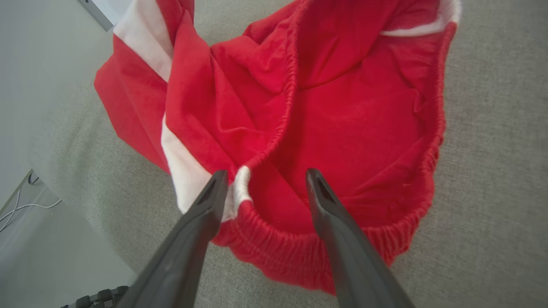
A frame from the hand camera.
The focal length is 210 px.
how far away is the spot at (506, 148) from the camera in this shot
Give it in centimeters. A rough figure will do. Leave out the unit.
11
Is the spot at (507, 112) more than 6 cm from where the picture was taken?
yes
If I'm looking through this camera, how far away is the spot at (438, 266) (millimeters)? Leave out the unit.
100
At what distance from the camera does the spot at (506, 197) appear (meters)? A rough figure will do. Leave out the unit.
0.10
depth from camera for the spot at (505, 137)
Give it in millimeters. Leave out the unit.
113
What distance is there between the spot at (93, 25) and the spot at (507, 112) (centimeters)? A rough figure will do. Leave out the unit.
127
